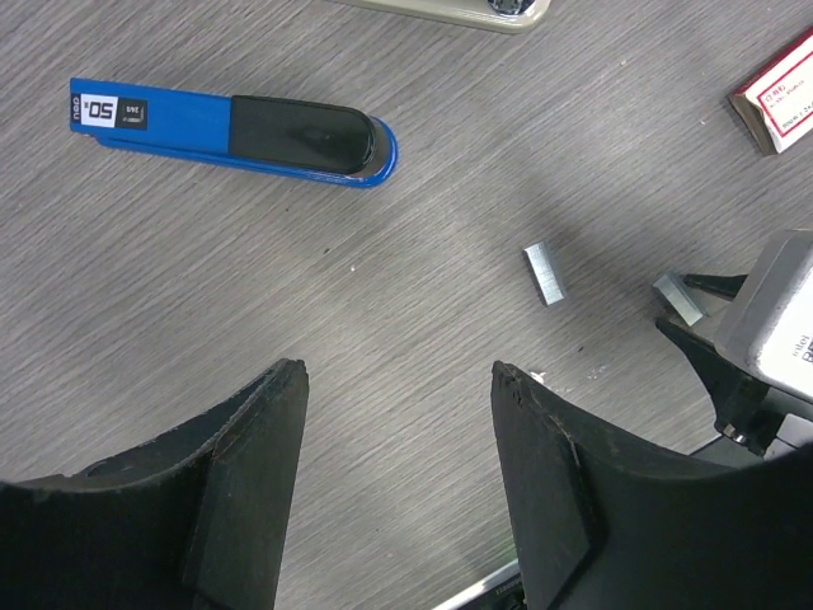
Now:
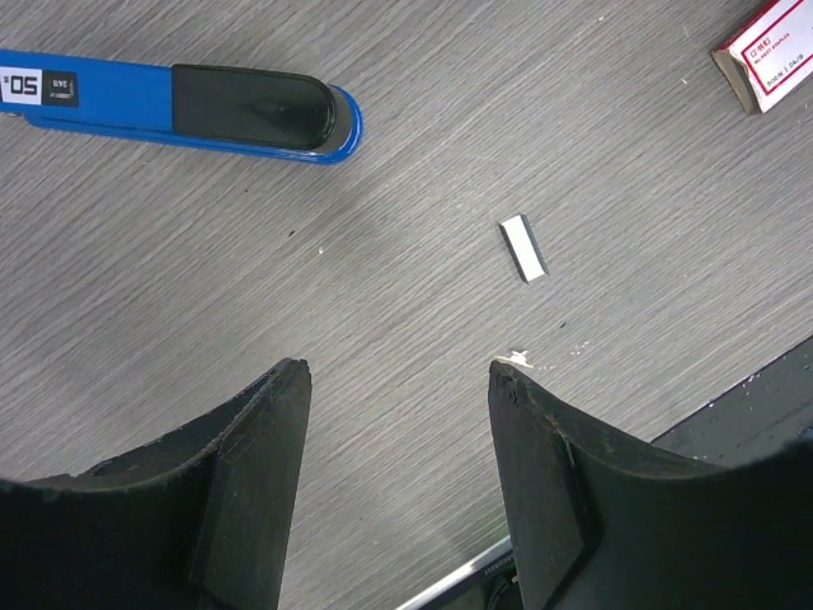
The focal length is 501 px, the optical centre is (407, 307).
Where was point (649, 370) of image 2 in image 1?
[665, 397]
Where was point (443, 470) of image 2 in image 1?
[459, 486]
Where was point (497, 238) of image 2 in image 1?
[519, 262]
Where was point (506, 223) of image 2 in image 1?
[528, 248]
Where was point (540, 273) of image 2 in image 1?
[560, 298]
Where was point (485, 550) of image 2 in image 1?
[498, 570]
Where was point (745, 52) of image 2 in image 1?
[760, 97]
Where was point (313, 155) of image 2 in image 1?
[350, 179]
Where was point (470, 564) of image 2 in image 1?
[482, 583]
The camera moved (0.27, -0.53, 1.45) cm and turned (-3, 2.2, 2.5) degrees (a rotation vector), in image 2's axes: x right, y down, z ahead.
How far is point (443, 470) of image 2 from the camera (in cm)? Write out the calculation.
In image 1: (459, 486)
Lens distortion: small
With the camera's turn undone = (459, 486) rotated by (3, -2.2, -2.5) degrees = (446, 454)
Parallax in y = 454 - 470 = -16 px
Pixels from centre = 454 - 307 = 147 px
Depth = (focal length × move down - pixels from centre × move ahead) / parallax = (501 × (-0.53) - 147 × 1.45) / (-16) = (-265.53 - 213.15) / (-16) = -478.68 / (-16) = 29.9 cm
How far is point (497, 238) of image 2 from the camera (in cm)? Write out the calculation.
In image 1: (519, 262)
Lens distortion: small
With the camera's turn undone = (519, 262) rotated by (3, -2.2, -2.5) degrees = (497, 231)
Parallax in y = 231 - 238 = -7 px, too small to triangulate
Depth by eye ≈ 26.5 cm
